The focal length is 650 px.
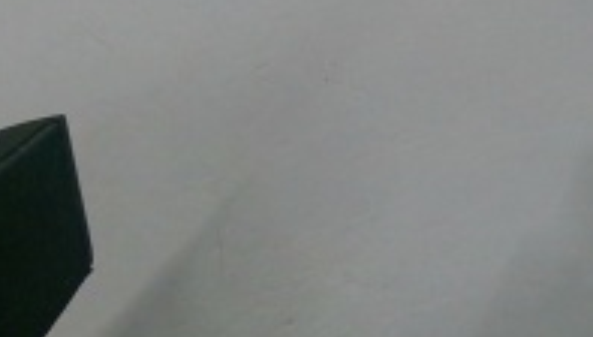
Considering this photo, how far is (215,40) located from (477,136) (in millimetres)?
59

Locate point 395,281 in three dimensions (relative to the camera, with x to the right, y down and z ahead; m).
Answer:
(0.017, 0.019, 0.112)

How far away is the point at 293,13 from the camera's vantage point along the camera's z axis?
14.4cm

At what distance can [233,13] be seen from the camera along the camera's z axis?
0.477 ft

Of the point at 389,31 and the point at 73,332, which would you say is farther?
the point at 389,31

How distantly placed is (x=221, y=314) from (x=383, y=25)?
0.228 feet

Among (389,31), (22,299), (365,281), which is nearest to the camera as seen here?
(22,299)

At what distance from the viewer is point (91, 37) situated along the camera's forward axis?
146mm

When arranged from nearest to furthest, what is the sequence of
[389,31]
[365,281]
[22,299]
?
[22,299] → [365,281] → [389,31]

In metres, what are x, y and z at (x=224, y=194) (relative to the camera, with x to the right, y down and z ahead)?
(-0.013, 0.005, 0.124)

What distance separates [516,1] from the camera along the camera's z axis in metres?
0.139

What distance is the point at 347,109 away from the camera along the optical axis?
130 mm

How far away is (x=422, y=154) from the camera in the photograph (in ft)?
0.406

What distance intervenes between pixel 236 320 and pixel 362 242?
0.084 feet

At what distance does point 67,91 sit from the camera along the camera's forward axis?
13.9 centimetres

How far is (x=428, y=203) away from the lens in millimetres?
119

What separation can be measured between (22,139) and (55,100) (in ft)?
0.215

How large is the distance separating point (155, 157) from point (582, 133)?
3.27 inches

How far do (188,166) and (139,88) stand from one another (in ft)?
0.073

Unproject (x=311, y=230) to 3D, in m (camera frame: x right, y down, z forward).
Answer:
(0.003, 0.011, 0.118)

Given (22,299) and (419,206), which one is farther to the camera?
(419,206)

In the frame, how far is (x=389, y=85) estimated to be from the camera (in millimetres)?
132

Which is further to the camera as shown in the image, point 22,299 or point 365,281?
point 365,281
